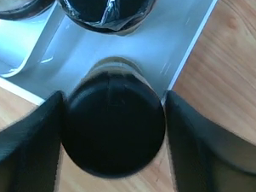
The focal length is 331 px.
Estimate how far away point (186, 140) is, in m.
0.102
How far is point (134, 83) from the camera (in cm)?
12.0
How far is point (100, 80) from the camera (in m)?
0.121
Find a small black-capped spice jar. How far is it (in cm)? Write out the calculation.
Location: (112, 124)
Opposite edges: (113, 72), (113, 177)
Size in pixels = 177 - 72 = 105 px
Physical size ≈ 3.9 cm
Depth = focal length · physical size / size in pixels = 331 · 3.9 / 105 = 12.3 cm
